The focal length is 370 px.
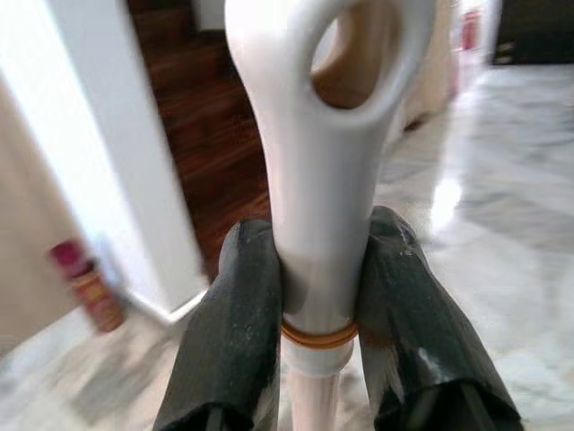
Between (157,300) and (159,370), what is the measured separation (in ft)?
0.612

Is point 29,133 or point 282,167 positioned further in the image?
point 29,133

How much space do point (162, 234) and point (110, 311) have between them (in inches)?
14.84

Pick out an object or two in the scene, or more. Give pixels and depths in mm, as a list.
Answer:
- broom handle [317,180]: 64 mm

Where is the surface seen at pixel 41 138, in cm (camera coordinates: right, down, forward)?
(-67.2, -20.4, 98.6)

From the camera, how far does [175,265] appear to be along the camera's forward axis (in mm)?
984

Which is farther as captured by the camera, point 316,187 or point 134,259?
point 134,259

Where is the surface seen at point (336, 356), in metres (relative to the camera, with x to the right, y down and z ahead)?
(0.013, 0.040, 0.104)

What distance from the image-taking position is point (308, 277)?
7.8 cm

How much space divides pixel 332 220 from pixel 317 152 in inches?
0.57

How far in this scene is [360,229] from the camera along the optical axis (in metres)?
0.075

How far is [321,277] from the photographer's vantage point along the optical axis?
0.078 metres

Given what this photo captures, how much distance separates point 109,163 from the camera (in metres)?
0.809

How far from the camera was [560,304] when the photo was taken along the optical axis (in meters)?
1.010

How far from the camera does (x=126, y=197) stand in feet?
2.778

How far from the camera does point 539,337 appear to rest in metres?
0.935

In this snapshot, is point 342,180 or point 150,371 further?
point 150,371

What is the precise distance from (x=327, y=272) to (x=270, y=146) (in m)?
0.029
